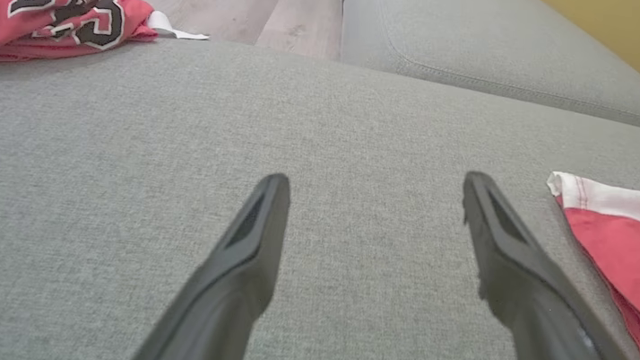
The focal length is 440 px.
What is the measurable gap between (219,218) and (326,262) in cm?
5.9

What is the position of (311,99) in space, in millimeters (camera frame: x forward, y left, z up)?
(348, 6, 64)

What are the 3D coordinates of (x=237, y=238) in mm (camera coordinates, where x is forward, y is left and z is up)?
(87, 15, -11)

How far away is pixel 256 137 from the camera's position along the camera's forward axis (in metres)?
0.292

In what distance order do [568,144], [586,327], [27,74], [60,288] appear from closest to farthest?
[586,327] < [60,288] < [27,74] < [568,144]

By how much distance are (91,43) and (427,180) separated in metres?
0.280

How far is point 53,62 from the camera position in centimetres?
33.7

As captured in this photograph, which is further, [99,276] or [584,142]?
[584,142]

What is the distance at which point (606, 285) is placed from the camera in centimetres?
23.2

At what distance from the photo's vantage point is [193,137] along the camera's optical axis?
28.3cm

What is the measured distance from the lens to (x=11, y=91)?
0.979 ft

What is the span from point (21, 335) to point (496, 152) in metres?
0.300

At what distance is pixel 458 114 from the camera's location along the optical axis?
1.232 ft

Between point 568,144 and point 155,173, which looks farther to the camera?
point 568,144

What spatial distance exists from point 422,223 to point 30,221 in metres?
0.195

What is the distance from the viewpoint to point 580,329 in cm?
6.3

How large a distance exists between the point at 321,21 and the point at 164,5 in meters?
0.567

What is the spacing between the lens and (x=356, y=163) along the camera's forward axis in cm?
28.5

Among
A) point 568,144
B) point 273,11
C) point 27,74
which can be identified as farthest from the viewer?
point 273,11

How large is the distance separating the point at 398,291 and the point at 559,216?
13.7 centimetres

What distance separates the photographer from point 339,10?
1.872 m

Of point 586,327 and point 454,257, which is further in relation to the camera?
point 454,257

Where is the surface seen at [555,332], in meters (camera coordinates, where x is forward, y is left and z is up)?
(0.064, -0.036, -0.024)
